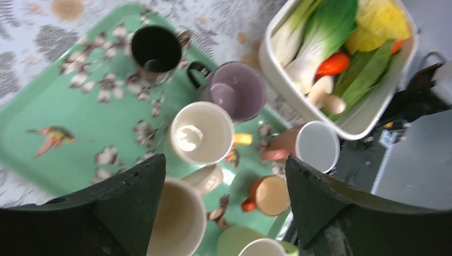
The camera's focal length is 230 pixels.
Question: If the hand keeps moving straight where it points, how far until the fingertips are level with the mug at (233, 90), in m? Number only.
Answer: 0.24

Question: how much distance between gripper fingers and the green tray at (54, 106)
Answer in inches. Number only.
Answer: 12

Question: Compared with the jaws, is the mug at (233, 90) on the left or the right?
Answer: right

